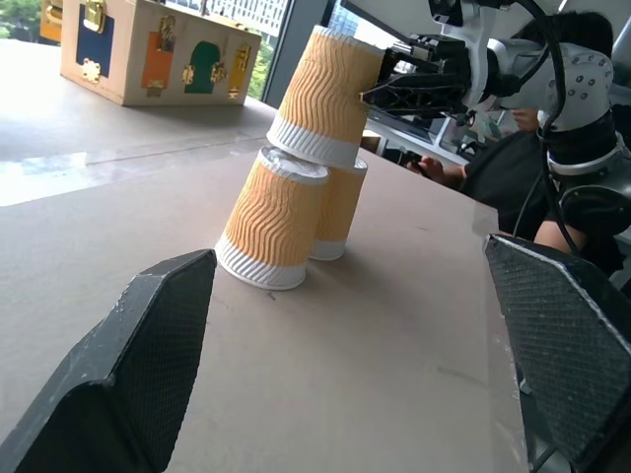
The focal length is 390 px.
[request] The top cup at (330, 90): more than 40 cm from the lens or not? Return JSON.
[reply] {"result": false}
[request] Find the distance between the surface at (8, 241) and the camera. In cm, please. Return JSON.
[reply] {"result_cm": 23.8}
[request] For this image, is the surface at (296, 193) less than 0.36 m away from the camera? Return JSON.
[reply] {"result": true}
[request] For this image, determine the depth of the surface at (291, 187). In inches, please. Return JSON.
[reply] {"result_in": 10.6}
